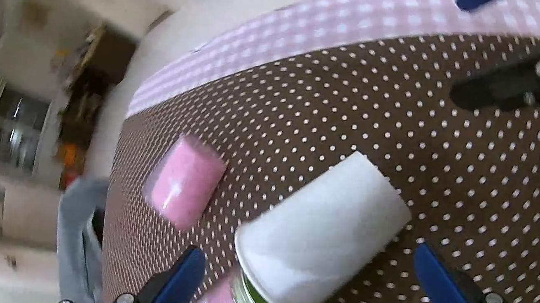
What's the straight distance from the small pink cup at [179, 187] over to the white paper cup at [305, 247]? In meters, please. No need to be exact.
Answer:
0.15 m
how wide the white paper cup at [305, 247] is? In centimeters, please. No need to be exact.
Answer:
6 cm
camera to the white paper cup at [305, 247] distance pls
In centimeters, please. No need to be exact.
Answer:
13 cm
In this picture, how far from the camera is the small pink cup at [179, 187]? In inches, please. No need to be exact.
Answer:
9 in
